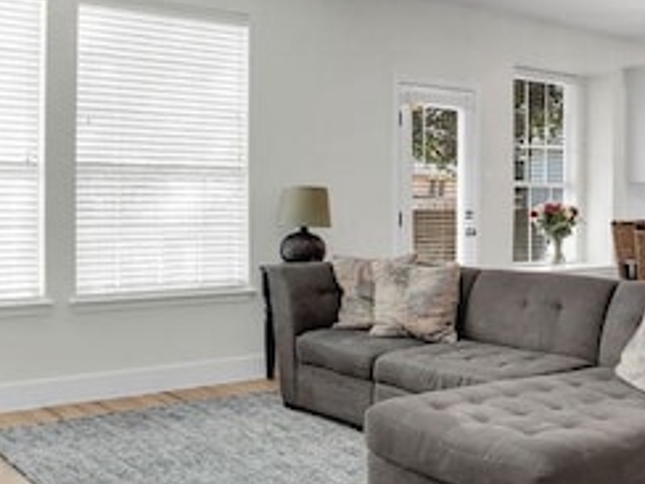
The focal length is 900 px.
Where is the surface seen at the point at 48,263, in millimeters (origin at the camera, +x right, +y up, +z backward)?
(-1496, -111, -4812)

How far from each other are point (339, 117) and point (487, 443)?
146 inches

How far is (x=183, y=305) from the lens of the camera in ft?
17.7

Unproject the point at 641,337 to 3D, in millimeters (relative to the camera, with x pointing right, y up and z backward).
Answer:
(1235, -364, -3602)

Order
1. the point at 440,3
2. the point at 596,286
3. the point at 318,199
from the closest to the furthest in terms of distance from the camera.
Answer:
the point at 596,286 → the point at 318,199 → the point at 440,3

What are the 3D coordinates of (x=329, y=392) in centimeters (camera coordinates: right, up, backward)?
(2, -75, -455)

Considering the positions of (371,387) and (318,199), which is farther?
(318,199)

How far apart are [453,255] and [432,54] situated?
156 cm

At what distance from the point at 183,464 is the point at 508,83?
4.65 metres

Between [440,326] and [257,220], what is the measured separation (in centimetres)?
161

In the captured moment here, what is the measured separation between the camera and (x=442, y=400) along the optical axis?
3139mm

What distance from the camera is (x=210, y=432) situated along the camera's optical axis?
4327mm

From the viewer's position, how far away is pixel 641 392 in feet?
11.2

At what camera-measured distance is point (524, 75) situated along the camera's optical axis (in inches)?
300

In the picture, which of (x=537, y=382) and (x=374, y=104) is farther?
(x=374, y=104)

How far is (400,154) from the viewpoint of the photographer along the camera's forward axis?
6.52m

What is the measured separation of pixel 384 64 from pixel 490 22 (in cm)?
127

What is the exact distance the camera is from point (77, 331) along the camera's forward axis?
16.2 feet

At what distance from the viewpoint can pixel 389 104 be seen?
21.0 feet

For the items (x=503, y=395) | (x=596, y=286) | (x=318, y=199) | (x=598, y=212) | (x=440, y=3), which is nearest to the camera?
(x=503, y=395)

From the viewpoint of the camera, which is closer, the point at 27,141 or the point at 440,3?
the point at 27,141

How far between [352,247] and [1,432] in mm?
2825

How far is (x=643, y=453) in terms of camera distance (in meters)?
2.80
